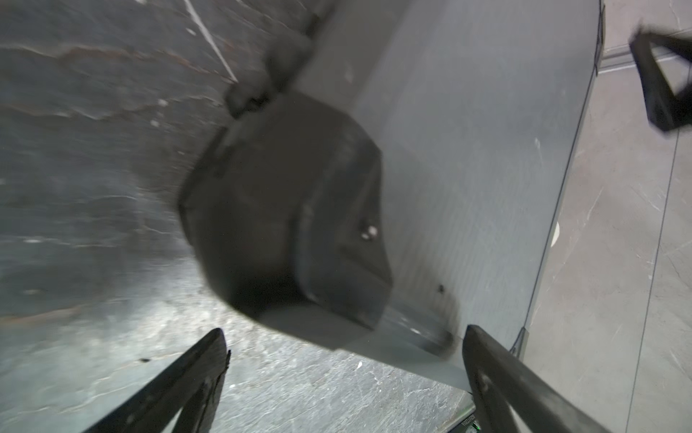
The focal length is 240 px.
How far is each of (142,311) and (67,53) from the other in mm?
107

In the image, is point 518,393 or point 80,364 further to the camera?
point 80,364

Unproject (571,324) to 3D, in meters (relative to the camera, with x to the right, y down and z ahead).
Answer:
(0.508, 0.242, 0.539)

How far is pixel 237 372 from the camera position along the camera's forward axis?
0.151 meters

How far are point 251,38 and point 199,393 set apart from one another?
0.157 meters

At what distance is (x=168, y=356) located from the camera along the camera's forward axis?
0.127m

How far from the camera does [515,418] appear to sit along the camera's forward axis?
2.81 inches

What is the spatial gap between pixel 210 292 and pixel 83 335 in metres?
0.050

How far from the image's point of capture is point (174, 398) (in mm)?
67

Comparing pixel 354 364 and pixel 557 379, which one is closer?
pixel 354 364

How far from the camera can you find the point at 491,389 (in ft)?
0.252

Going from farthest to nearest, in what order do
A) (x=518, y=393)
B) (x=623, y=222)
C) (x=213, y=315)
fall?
(x=623, y=222), (x=213, y=315), (x=518, y=393)

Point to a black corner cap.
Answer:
[285,209]

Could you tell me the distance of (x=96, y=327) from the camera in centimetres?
10.9

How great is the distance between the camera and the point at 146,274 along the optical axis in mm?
118

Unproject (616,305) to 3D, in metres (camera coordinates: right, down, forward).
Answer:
(0.566, 0.188, 0.501)

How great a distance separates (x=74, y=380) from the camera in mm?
106

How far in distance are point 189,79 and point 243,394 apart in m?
0.176
